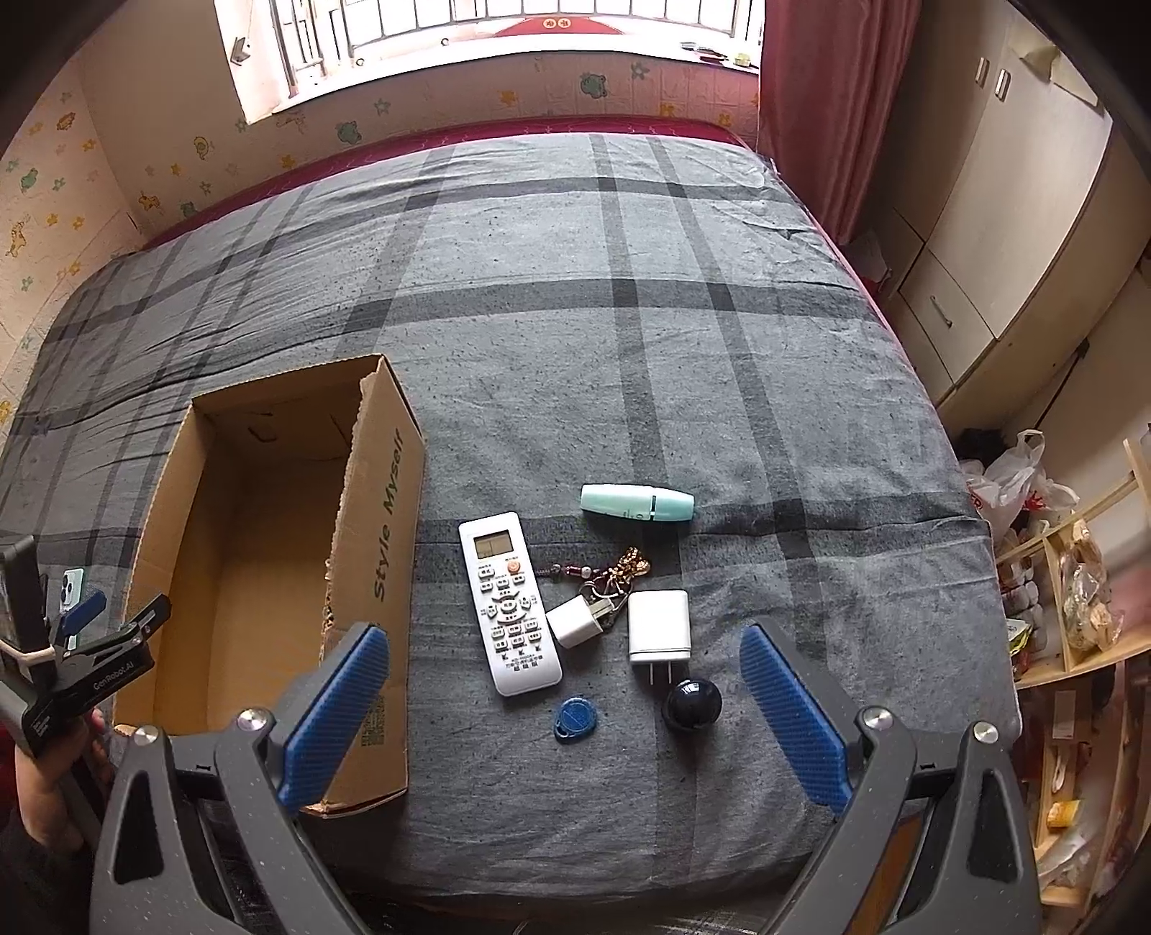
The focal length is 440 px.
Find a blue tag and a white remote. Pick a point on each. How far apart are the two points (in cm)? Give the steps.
Blue tag: pixel (577, 715), depth ~ 27.7 cm
White remote: pixel (517, 637), depth ~ 29.4 cm
Offset across the image ~ 6.7 cm
Depth offset = 29.4 - 27.7 = 1.7 cm
Total distance = sqrt(offset across the image**2 + depth offset**2) = sqrt(6.7**2 + 1.7**2) = 6.9 cm
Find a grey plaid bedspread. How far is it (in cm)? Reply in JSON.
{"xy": [581, 306], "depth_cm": 45.8}
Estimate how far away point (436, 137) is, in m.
0.830
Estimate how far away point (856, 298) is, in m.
0.460
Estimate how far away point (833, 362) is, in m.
0.416
